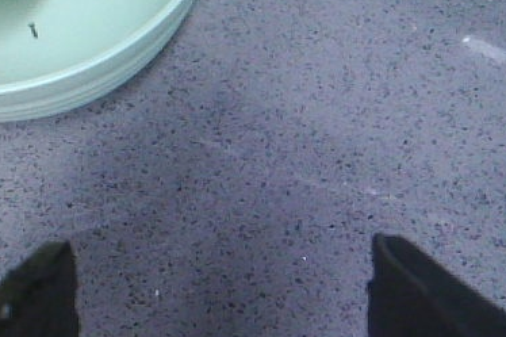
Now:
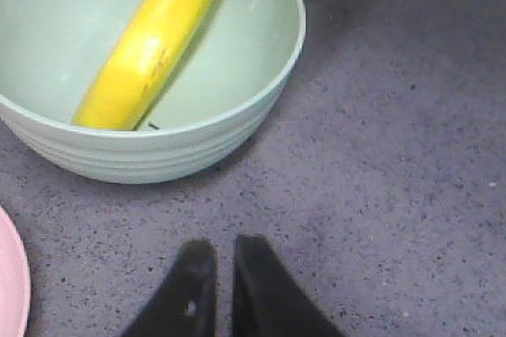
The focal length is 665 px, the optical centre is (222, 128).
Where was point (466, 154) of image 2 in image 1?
[434, 5]
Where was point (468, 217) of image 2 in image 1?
[438, 86]
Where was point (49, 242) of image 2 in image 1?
out of view
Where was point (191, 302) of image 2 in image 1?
on the gripper
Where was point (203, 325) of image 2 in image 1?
on the gripper
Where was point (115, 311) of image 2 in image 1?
hidden
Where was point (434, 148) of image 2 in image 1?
[398, 1]
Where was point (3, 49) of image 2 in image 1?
out of view
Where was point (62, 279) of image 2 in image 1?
out of view
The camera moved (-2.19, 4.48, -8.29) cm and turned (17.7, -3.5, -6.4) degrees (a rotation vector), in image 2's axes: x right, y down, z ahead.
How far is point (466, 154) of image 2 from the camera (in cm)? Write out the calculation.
Match in image 1: (434, 5)
Lens distortion: small
Without the rotation = (434, 5) rotated by (-17.7, 3.5, 6.4) degrees = (480, 239)
Shift in y = 239 − 154 = 85 px
Pixels from centre = 239 − 128 = 111 px
Depth = (focal length × move down − pixels from centre × move ahead) / shift = (665 × 4.48 − 111 × (-8.29)) / 85 = (2979.2 − (-920.19)) / 85 = 3899.39 / 85 = 45.9 cm
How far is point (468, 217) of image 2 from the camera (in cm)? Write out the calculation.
Match in image 1: (438, 86)
Lens distortion: small
Without the rotation = (438, 86) rotated by (-17.7, 3.5, 6.4) degrees = (484, 325)
Shift in y = 325 − 217 = 108 px
Pixels from centre = 325 − 128 = 197 px
Depth = (focal length × move down − pixels from centre × move ahead) / shift = (665 × 4.48 − 197 × (-8.29)) / 108 = (2979.2 − (-1633.13)) / 108 = 4612.33 / 108 = 42.7 cm
